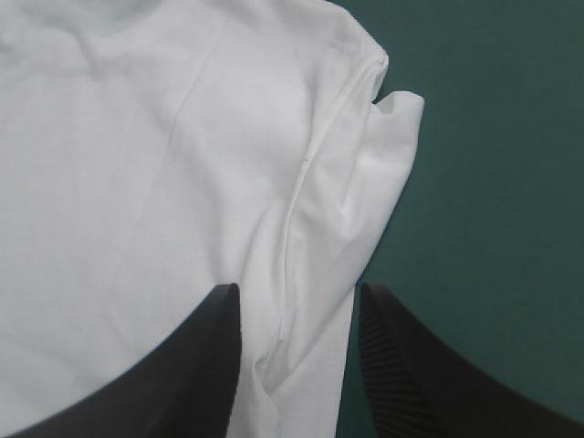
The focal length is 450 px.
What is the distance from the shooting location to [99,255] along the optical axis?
29.2cm

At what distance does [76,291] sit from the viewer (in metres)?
0.286

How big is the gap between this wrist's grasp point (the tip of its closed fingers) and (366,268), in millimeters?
159

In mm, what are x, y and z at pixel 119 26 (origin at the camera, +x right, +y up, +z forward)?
(-134, 134, 356)

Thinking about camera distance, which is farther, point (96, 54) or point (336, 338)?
point (96, 54)

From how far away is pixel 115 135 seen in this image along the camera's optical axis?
32.3 centimetres

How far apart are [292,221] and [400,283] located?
0.075m

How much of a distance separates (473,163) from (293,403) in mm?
181

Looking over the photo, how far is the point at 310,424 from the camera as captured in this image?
248 millimetres

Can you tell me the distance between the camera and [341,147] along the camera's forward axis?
0.299 meters

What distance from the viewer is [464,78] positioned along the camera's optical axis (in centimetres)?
30.9

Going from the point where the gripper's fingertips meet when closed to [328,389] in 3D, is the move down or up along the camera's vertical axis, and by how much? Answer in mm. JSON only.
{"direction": "down", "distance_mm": 74}

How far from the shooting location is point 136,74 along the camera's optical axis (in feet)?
1.111

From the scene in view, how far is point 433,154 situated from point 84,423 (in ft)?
0.879

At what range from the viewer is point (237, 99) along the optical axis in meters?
0.321

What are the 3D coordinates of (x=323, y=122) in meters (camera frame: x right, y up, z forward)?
(0.022, 0.051, 0.307)

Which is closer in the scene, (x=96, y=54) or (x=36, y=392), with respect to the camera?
(x=36, y=392)

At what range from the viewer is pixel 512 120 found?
0.968 feet

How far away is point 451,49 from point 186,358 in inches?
11.82

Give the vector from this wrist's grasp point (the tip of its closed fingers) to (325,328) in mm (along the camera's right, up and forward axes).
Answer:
(18, -43, 138)

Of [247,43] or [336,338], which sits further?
[247,43]

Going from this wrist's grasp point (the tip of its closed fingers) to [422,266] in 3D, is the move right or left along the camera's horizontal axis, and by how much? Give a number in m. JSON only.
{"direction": "right", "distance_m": 0.078}

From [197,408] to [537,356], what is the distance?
0.763 feet

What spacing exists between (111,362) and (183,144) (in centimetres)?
14.5

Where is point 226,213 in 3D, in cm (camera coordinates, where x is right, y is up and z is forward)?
(-4.2, -1.0, 29.3)
